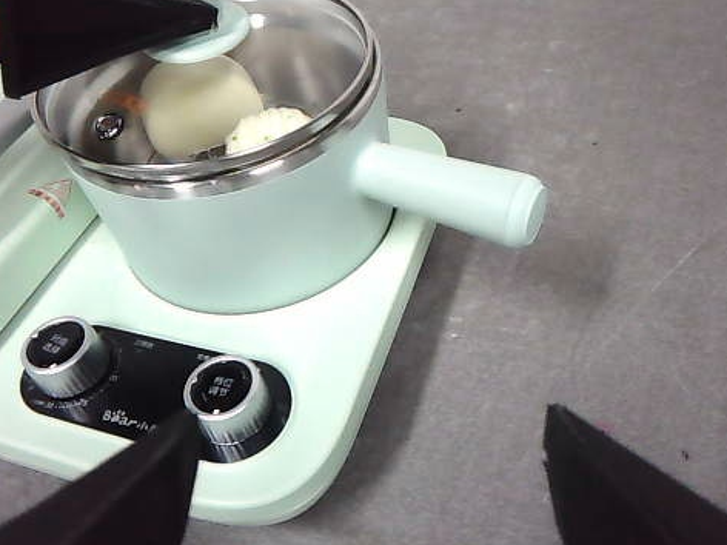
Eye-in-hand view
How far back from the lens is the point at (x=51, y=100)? 0.320 m
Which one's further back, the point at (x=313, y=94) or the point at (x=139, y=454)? The point at (x=313, y=94)
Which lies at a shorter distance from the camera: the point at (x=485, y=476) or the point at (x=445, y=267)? The point at (x=485, y=476)
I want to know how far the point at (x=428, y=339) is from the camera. 0.382 m
